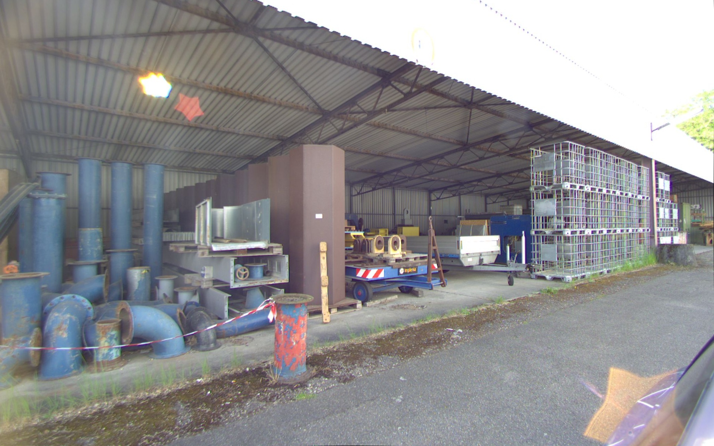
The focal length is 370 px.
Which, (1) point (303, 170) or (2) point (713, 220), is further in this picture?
(2) point (713, 220)

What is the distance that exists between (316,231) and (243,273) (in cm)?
129

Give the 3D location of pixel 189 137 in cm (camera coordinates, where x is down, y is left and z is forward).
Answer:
(-284, 589, 1335)

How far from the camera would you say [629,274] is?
10511 millimetres

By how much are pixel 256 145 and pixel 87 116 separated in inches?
220

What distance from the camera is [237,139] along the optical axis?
1397 cm

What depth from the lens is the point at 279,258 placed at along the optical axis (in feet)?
18.7

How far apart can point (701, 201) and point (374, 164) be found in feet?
107

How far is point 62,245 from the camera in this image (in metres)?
5.23

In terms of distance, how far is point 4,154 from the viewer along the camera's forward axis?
1324 centimetres

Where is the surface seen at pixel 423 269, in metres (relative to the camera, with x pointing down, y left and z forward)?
(0.94, -1.38, 7.19)

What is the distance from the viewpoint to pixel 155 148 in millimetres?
14407

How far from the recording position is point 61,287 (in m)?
5.21

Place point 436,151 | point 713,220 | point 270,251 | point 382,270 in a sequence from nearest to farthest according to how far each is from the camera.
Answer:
point 270,251 < point 382,270 < point 436,151 < point 713,220

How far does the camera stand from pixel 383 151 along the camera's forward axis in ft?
55.9

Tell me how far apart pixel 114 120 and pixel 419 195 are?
19.9 m

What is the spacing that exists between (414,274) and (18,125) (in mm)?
11389

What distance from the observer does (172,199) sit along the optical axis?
1301 centimetres

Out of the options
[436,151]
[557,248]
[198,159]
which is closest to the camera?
[557,248]

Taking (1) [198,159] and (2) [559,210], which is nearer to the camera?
(2) [559,210]

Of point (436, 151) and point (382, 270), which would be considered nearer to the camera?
point (382, 270)

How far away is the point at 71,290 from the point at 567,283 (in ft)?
31.2

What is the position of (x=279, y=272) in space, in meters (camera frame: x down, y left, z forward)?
(0.80, 1.13, 5.69)
